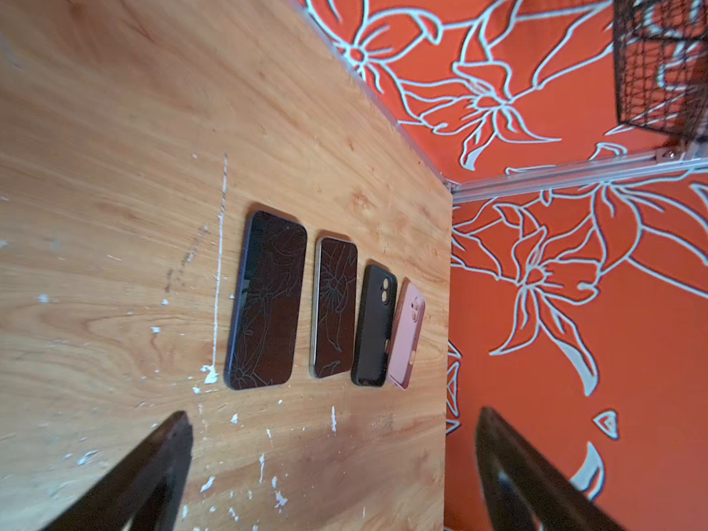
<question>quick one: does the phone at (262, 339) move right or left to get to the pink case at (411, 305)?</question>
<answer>Right.</answer>
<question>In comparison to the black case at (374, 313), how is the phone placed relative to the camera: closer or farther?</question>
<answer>Closer.</answer>
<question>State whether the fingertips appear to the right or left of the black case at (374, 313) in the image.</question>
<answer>Left.</answer>
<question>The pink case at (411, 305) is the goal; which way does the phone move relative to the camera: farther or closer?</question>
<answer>Farther.</answer>
